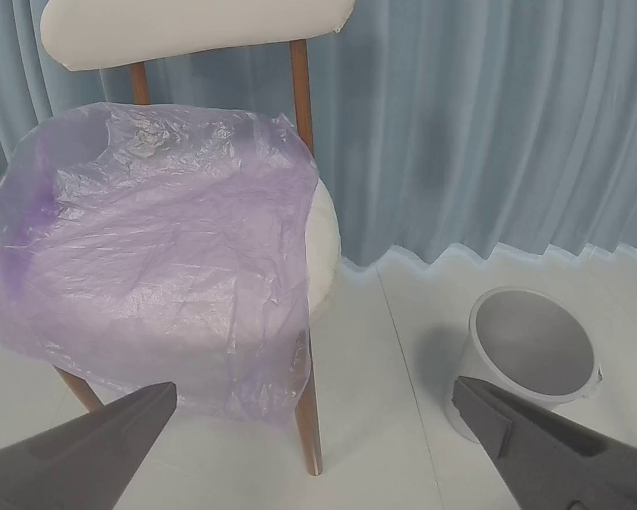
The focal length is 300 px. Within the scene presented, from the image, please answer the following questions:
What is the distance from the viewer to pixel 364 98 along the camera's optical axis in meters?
0.590

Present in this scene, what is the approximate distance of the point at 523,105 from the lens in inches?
23.74

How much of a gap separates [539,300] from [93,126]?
0.732 m

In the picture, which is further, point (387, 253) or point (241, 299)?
point (387, 253)

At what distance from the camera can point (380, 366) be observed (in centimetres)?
63.8

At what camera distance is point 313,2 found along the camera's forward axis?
0.996ft

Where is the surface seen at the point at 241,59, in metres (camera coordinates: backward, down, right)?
(-0.565, -0.430, -0.170)

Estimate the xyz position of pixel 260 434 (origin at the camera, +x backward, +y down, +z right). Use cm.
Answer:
(-51.4, 34.4, -10.8)

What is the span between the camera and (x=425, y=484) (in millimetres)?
437

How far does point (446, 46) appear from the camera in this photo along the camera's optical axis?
21.30 inches

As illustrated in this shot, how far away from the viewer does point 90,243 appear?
232 mm

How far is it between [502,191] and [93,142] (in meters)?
0.910

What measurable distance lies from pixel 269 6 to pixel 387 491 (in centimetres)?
77.7

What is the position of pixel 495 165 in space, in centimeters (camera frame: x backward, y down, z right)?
(-73.2, -24.4, 49.4)

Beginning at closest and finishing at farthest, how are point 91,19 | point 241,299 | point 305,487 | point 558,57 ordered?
point 241,299, point 91,19, point 305,487, point 558,57

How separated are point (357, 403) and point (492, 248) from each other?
0.622 m

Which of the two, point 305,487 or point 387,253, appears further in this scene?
point 387,253

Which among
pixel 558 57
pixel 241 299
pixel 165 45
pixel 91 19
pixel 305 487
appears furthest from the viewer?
pixel 558 57

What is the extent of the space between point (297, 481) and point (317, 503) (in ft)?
0.170

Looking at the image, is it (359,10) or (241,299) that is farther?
(359,10)

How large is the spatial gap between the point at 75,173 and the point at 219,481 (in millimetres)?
530

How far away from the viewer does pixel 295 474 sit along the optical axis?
0.458m

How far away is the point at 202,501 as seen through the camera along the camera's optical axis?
1.329 ft
